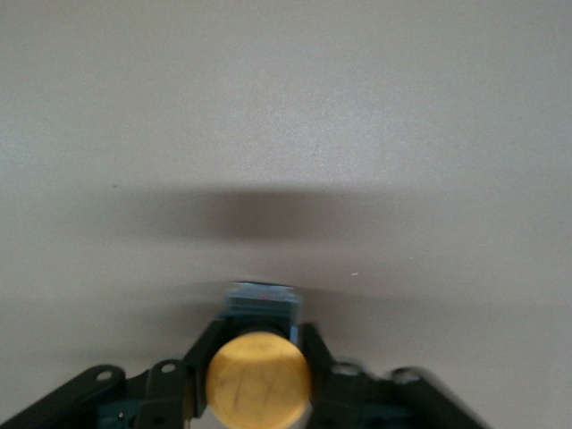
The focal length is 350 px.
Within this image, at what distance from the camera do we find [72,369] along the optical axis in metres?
0.206

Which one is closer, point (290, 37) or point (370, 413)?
point (370, 413)

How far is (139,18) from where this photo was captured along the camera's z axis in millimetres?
184

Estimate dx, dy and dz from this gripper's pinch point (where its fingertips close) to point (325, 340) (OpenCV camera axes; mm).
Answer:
(33, 13, 38)

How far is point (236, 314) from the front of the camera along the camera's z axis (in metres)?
0.154

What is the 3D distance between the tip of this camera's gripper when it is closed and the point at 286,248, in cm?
5.3

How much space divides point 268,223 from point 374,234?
0.060 metres

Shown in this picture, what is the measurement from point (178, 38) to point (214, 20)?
2.2cm

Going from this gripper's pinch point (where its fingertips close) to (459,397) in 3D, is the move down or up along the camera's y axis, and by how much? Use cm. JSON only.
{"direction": "down", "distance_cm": 4.9}

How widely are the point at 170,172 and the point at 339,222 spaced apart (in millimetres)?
99

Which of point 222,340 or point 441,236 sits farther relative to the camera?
point 441,236

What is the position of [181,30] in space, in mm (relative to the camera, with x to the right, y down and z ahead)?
(-57, -100, 185)

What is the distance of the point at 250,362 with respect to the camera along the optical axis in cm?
11.6

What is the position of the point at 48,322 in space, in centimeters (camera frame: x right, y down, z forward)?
(-14.2, 6.3, 20.3)

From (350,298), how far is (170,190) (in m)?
0.120

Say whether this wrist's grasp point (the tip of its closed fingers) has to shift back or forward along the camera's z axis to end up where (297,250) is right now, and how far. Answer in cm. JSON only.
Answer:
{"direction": "forward", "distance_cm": 3.3}

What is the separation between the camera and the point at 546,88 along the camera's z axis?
0.185 metres

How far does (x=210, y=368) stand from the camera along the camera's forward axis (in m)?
0.119

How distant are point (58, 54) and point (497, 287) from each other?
0.912 ft

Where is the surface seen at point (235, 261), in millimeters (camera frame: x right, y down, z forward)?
(-30, 26, 198)

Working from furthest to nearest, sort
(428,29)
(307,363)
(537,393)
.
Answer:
1. (537,393)
2. (428,29)
3. (307,363)

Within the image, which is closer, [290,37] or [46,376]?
[290,37]

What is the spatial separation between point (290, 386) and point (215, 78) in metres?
0.156

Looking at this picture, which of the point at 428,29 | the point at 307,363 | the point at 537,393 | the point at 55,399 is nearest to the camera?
the point at 55,399

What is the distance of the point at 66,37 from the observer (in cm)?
18.6

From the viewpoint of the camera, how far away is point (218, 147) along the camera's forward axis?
191mm

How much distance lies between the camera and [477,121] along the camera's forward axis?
0.188m
